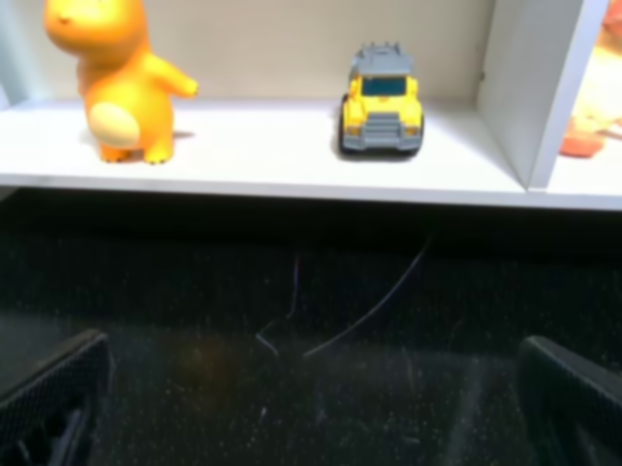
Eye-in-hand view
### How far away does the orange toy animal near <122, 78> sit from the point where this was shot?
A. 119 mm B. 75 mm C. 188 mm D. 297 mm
D. 297 mm

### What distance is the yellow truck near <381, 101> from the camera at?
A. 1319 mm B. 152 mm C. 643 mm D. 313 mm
D. 313 mm

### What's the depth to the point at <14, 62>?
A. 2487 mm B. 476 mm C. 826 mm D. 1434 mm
B. 476 mm

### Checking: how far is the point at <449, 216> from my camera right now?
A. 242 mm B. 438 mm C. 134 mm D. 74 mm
B. 438 mm

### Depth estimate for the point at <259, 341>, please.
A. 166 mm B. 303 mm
B. 303 mm

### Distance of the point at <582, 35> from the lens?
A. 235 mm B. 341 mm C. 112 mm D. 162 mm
A. 235 mm

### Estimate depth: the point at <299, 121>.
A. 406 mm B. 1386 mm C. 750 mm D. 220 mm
A. 406 mm

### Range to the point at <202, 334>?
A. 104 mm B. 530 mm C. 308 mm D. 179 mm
C. 308 mm

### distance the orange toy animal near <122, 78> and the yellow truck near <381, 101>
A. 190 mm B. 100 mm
A. 190 mm

